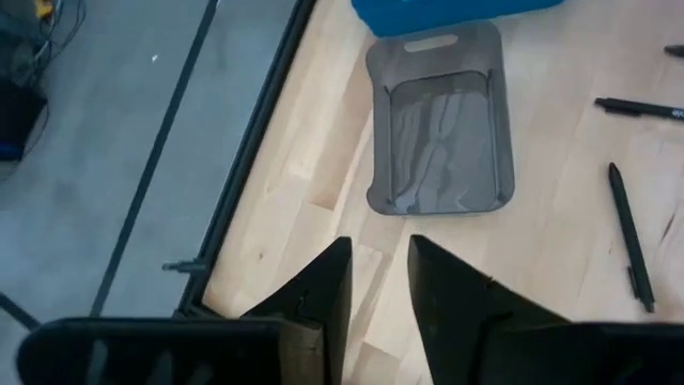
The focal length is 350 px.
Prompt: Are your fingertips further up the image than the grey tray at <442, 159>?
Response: no

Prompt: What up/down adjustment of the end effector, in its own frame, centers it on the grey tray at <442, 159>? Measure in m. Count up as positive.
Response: -0.046

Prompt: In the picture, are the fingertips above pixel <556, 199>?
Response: no

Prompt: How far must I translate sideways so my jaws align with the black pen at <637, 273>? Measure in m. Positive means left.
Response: -0.268

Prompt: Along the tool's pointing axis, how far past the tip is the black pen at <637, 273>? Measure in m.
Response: 0.186

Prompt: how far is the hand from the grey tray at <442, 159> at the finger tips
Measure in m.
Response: 0.330

